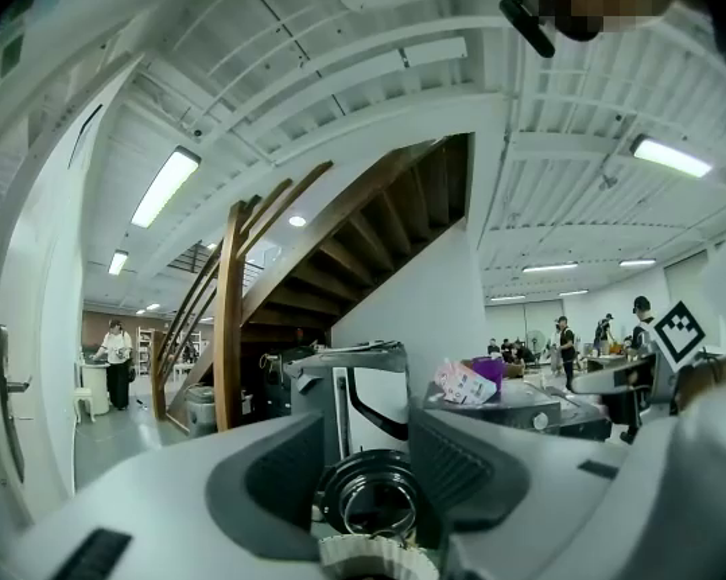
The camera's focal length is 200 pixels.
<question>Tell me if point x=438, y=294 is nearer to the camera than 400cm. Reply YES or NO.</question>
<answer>YES</answer>
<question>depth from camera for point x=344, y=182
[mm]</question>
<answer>1361mm</answer>
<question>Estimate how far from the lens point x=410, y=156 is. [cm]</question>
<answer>113.9cm</answer>
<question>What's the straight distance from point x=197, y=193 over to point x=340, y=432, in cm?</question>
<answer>240.6cm</answer>
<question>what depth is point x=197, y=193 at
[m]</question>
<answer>1.608m</answer>
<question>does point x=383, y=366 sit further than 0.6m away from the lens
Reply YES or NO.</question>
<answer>YES</answer>
